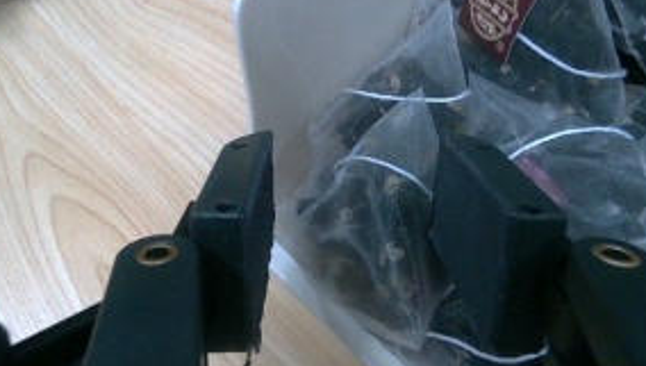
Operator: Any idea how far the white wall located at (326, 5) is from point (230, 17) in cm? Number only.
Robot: 15.6
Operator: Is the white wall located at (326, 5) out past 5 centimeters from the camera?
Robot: Yes.
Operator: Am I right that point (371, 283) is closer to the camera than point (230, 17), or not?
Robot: Yes.
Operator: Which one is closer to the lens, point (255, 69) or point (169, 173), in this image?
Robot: point (255, 69)
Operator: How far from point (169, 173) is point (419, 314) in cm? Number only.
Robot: 13.3
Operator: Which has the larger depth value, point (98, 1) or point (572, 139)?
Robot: point (98, 1)
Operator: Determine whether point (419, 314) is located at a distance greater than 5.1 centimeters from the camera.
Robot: Yes.
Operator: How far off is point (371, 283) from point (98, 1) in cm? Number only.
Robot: 24.0
